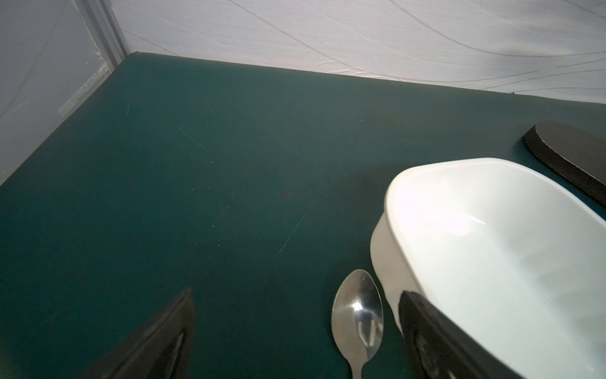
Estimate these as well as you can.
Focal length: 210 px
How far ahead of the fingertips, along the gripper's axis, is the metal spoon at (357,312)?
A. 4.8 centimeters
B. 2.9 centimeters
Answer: B. 2.9 centimeters
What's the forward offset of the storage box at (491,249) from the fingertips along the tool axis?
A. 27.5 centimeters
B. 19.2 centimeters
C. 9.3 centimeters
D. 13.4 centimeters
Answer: C. 9.3 centimeters
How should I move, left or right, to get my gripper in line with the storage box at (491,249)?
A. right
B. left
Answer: A. right
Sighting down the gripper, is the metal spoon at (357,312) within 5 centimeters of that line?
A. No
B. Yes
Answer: A. No
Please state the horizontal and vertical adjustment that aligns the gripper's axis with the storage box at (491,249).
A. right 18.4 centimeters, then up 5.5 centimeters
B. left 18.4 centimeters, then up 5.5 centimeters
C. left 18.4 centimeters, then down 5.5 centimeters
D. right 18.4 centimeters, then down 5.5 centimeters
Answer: D. right 18.4 centimeters, then down 5.5 centimeters
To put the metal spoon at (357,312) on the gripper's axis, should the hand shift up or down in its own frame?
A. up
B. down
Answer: B. down
